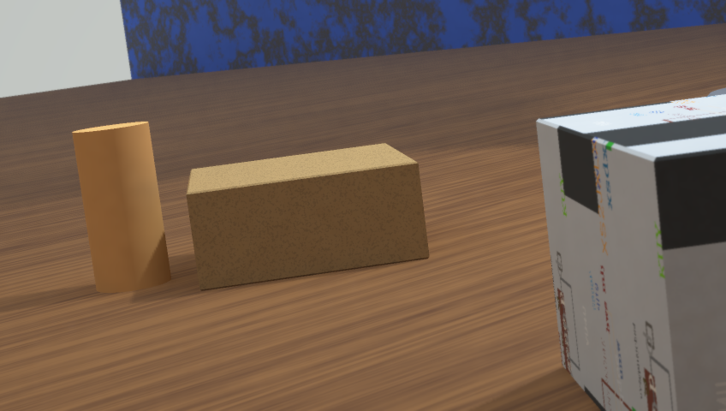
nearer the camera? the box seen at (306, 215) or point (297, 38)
The box seen at (306, 215).
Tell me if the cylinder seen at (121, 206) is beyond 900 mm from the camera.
No.
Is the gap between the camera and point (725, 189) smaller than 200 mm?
No.
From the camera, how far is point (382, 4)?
About 4332 mm.
